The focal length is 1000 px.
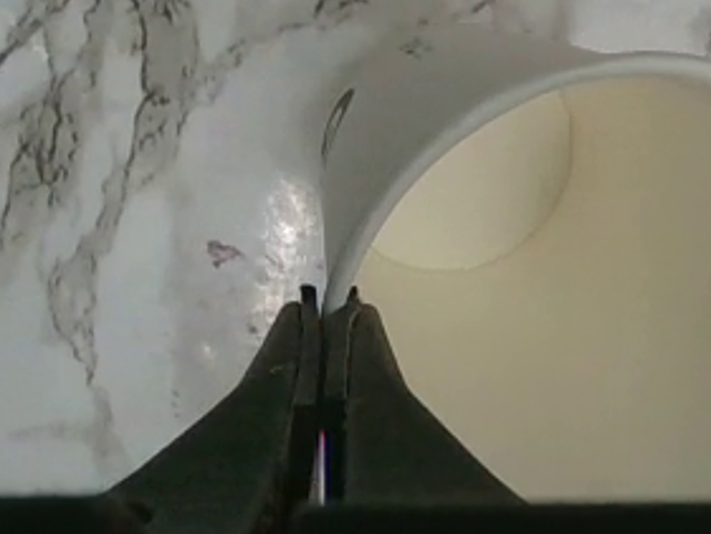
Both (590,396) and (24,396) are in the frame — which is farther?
(24,396)

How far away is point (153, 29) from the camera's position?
9.12 inches

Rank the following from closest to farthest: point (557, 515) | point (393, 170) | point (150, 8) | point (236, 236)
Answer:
point (557, 515), point (393, 170), point (150, 8), point (236, 236)

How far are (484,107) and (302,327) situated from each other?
3.8 cm

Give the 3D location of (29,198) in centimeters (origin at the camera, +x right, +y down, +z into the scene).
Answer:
(-7.9, -1.7, 24.1)

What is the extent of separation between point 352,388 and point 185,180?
0.146 metres

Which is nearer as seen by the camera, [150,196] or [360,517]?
[360,517]

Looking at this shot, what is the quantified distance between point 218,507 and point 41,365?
0.625 feet

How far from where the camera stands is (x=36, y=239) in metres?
0.245

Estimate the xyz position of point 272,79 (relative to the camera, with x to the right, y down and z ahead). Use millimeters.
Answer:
(-20, -46, 240)

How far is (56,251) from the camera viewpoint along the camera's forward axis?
9.72 inches

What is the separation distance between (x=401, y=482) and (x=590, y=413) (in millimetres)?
109

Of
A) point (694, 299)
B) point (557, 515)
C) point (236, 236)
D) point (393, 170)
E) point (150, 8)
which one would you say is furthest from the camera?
point (236, 236)

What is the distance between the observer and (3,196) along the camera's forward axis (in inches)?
9.45

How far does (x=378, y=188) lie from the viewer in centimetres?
13.8

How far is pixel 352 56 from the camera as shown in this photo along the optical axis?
0.241m

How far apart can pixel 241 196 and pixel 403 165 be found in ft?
0.394

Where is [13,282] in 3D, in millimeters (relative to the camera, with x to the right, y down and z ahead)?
(-84, 4, 248)

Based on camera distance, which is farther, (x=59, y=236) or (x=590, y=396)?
(x=59, y=236)

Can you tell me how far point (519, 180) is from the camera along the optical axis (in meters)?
0.243

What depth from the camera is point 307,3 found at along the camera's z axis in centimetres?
23.5

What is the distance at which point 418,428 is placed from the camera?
0.098 m
